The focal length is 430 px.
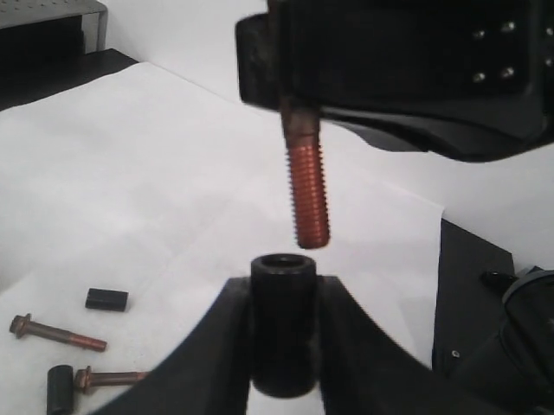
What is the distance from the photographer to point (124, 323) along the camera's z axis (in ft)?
1.242

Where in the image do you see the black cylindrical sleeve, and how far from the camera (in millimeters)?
[283,332], 104 millimeters

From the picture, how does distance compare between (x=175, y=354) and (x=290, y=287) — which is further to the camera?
(x=290, y=287)

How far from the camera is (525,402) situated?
0.364 metres

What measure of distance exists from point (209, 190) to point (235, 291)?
455 millimetres

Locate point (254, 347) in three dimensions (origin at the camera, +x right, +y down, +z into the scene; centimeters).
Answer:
(-0.6, 4.0, 10.8)

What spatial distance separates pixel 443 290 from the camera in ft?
1.807

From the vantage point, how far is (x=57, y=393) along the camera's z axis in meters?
0.306

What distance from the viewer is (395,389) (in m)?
0.066

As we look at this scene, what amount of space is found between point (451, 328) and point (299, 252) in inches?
7.72

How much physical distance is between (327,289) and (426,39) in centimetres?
6.5

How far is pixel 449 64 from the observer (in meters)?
0.105

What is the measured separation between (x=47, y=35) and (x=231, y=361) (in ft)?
2.354

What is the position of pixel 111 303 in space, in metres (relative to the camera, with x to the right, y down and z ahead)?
(-0.145, 0.100, 0.376)

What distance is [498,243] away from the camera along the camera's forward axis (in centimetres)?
69.8

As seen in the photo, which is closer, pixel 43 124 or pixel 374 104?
pixel 374 104

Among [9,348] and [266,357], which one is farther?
[9,348]

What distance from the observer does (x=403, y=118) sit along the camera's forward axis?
0.387ft
